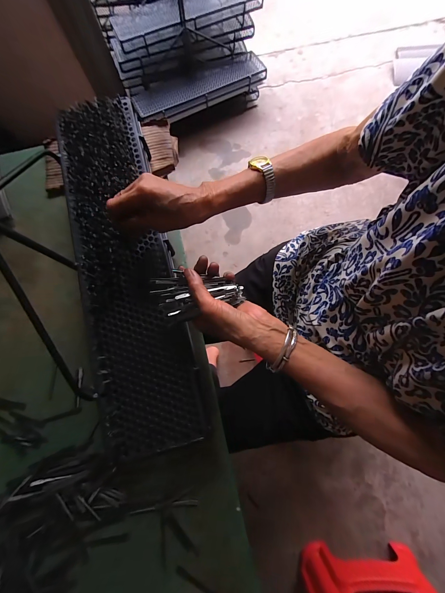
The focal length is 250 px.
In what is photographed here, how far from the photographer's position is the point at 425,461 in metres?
0.258

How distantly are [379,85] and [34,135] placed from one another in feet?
5.762

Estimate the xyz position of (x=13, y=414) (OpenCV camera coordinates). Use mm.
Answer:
(-346, 196, 411)

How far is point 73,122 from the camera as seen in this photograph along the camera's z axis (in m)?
0.437

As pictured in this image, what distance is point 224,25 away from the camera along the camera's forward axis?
3.582ft

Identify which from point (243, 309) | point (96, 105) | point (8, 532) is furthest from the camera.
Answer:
point (96, 105)

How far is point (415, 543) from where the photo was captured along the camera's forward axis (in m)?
0.850

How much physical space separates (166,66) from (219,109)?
0.301 m

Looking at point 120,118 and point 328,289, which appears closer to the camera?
point 328,289

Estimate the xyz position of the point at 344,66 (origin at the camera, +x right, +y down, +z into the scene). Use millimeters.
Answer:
(666, -1258, 1340)

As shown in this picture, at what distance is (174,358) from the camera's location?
36.0 centimetres

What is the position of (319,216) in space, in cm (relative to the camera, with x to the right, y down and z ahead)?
(43.7, -35.8, 110.3)

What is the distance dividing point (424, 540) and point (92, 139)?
4.977ft

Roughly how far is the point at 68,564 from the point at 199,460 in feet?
0.750

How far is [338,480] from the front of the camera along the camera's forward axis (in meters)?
0.861

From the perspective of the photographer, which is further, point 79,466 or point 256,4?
point 256,4

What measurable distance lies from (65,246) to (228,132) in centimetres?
111.8

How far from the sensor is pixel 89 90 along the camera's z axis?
114.8cm

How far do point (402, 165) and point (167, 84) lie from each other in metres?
1.441

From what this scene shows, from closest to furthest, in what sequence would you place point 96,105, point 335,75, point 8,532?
point 8,532, point 96,105, point 335,75

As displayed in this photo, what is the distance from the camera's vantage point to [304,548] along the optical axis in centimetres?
82.4

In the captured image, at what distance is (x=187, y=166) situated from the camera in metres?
1.203

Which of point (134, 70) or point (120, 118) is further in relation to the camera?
point (134, 70)
